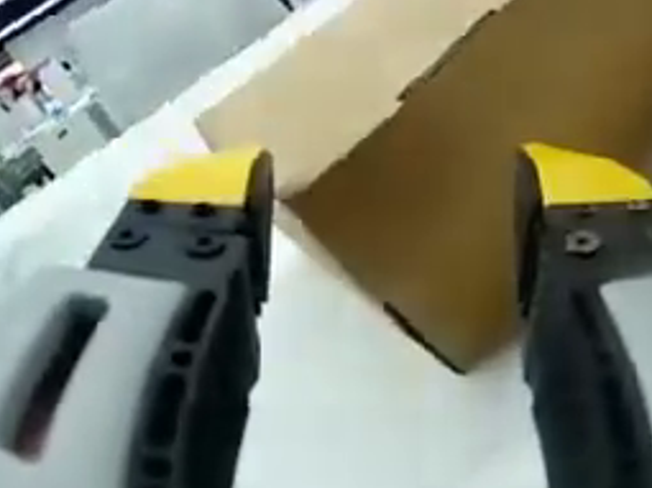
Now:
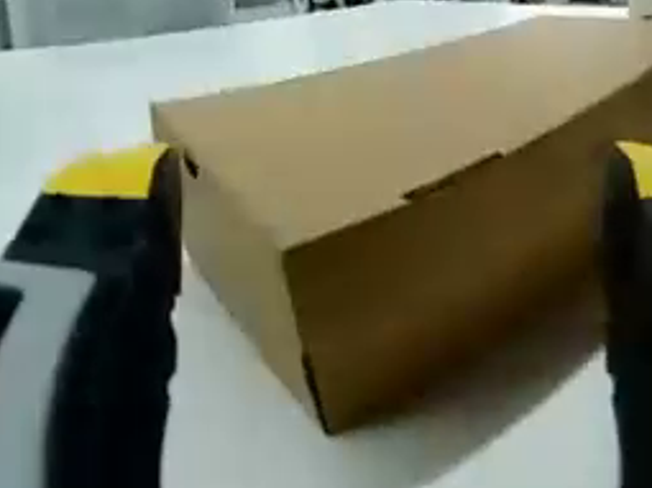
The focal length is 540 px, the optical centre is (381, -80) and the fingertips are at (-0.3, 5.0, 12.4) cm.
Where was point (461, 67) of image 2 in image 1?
out of view
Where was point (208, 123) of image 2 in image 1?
[245, 113]
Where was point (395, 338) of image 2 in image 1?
[481, 249]
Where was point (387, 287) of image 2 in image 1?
[438, 196]
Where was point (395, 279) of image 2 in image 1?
[443, 184]
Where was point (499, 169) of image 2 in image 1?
[504, 21]
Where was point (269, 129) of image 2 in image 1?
[285, 89]
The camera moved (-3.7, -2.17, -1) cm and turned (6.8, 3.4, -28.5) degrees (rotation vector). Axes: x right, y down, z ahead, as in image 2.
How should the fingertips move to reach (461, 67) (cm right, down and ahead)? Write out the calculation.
Same point in image 1: out of view, so can't triangulate
Depth by eye: about 27.8 cm
Right of the camera: about 4.2 cm
Down from the camera: about 7.8 cm
From the fingertips = (right, down, depth) - fingertips = (4.2, 7.8, 27.8) - (-0.3, 5.0, 12.4) = (4.5, 2.8, 15.4) cm
Between the fingers? no
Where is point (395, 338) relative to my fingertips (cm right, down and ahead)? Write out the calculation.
Same point in image 1: (481, 249)
Lens distortion: too large to triangulate
Depth by eye: about 13.5 cm
Right of the camera: about 0.4 cm
Down from the camera: about 13.4 cm
From the fingertips = (right, down, depth) - fingertips = (0.4, 13.4, 13.5) - (-0.3, 5.0, 12.4) = (0.7, 8.4, 1.1) cm
Between the fingers? no
